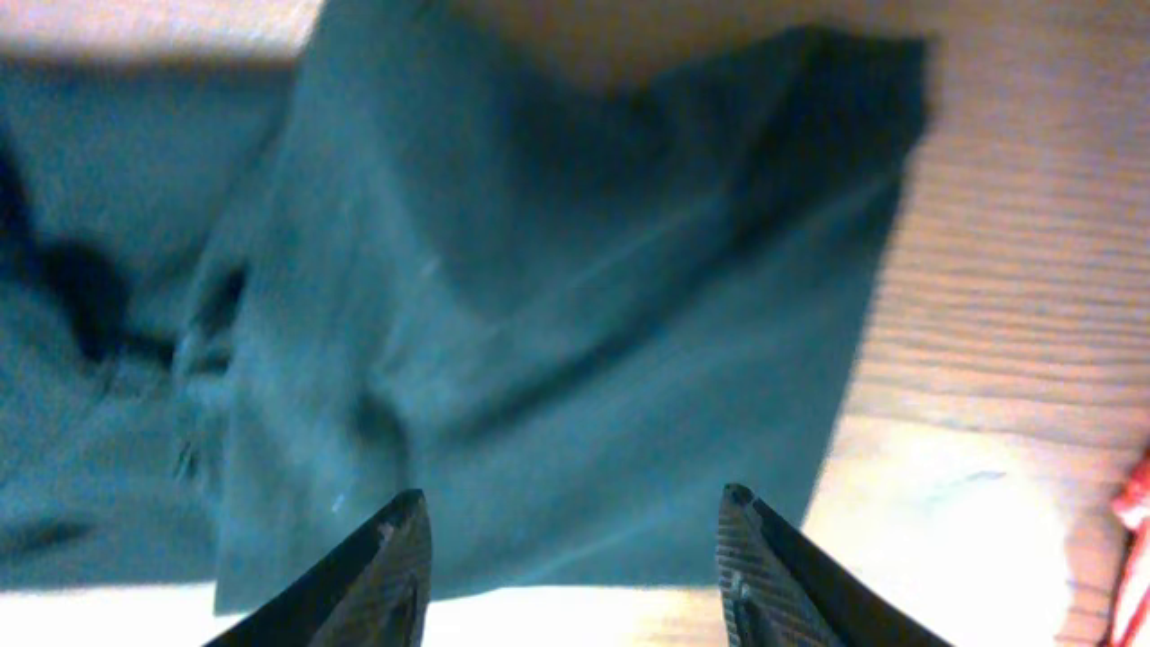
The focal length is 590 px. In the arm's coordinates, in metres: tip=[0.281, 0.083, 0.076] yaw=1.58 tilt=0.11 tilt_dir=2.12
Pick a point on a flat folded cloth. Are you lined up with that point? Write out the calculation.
Flat folded cloth: pixel (575, 304)
Where the gripper would land: (543, 329)
Gap right in the image ≈ 0.010 m
Gap up in the image ≈ 0.007 m
Image right, in the arm's axes = (cos(yaw), sin(yaw)) = (cos(1.58), sin(1.58)) = (-0.009, 1.000)
Image up, in the arm's axes = (-sin(yaw), cos(yaw)) = (-1.000, -0.009)
Move = gap right · image right + gap up · image up = 0.010 · (-0.009, 1.000) + 0.007 · (-1.000, -0.009) = (-0.007, 0.010) m
Goal = tip + move = (0.281, 0.083) + (-0.007, 0.010) = (0.274, 0.093) m
Length of the move = √((-0.007)² + 0.010²) = 0.012 m
Lined up (within 0.02 m)? 0.012 < 0.02, so yes
